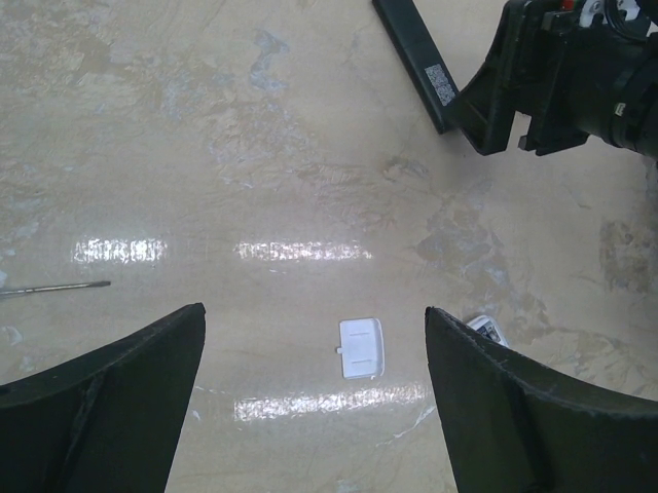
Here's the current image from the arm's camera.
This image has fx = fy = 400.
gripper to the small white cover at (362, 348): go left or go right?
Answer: Right
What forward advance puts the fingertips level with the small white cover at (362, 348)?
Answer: 85 mm
